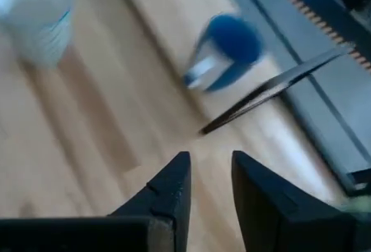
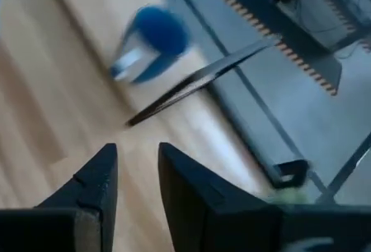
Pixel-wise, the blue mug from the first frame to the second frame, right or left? Left
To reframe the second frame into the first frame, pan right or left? Left
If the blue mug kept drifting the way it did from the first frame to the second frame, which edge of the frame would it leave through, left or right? Left
